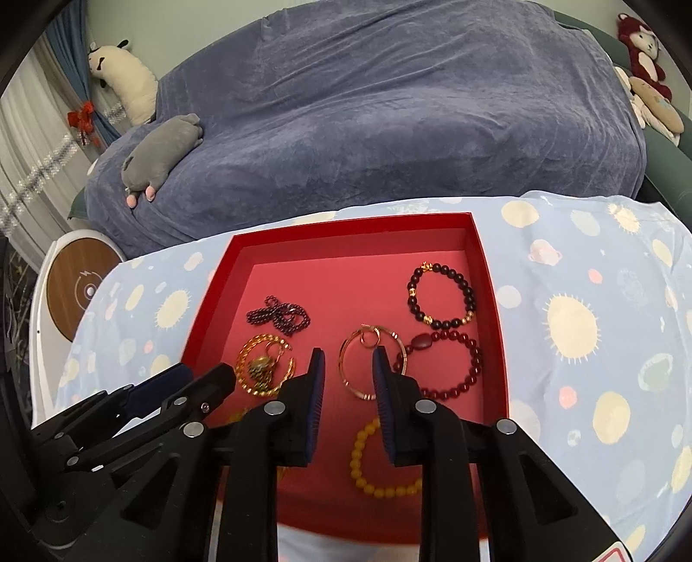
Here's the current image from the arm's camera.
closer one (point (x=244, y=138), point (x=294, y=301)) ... Point (x=294, y=301)
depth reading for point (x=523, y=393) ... 15.9 centimetres
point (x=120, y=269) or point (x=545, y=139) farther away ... Point (x=545, y=139)
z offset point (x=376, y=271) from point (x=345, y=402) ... 6.4 centimetres
